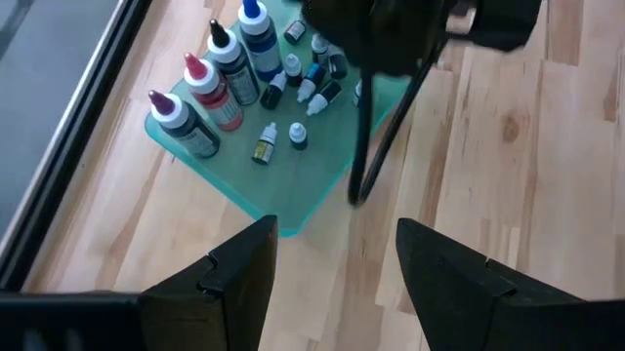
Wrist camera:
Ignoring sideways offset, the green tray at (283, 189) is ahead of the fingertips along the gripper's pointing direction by 22.7 cm.
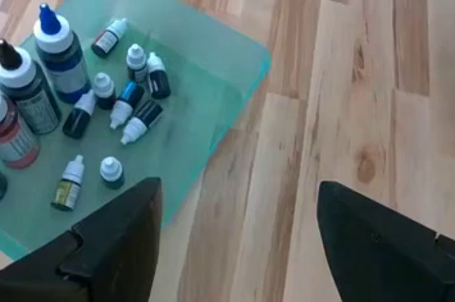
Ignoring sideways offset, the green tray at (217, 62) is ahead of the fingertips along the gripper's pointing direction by 33.6 cm.
